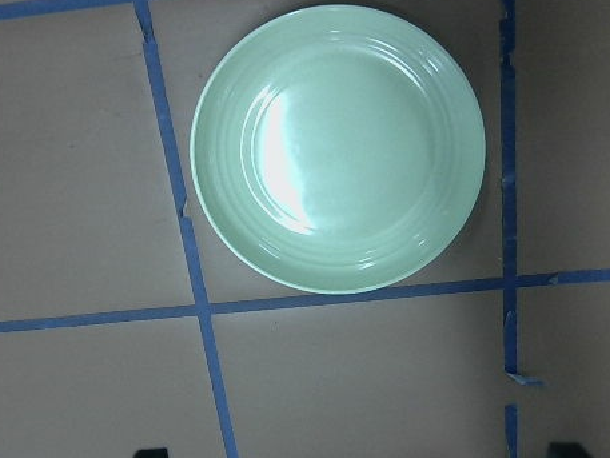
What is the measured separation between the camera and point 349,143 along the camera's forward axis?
437mm

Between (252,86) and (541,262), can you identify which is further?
(541,262)

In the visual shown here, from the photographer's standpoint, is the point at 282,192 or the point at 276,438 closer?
the point at 282,192

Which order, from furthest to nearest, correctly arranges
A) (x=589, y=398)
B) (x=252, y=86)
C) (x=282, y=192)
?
(x=589, y=398), (x=282, y=192), (x=252, y=86)

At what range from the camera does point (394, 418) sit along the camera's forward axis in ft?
1.718

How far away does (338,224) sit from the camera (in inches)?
18.10

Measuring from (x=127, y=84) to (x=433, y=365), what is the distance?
1.049ft

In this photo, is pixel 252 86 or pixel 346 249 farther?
pixel 346 249

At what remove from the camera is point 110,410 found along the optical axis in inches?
21.16

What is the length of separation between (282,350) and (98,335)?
0.153 meters

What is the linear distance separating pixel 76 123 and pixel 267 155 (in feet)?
0.458

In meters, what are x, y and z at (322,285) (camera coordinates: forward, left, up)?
(0.469, -0.013, -0.043)

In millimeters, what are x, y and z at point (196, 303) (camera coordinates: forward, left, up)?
(495, 87, -60)

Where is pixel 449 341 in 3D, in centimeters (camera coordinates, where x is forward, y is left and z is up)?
(49.4, -11.6, -9.0)

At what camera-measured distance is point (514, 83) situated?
1.376 feet

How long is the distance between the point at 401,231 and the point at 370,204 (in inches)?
1.20

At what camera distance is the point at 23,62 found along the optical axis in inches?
17.03

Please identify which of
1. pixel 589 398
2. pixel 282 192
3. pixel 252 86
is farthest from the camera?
pixel 589 398

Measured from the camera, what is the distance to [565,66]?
16.27 inches

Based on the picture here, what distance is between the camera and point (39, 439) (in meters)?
0.553

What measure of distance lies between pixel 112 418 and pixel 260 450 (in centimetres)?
13.3

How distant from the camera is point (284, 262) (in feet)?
1.538

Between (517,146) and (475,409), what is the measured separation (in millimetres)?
225
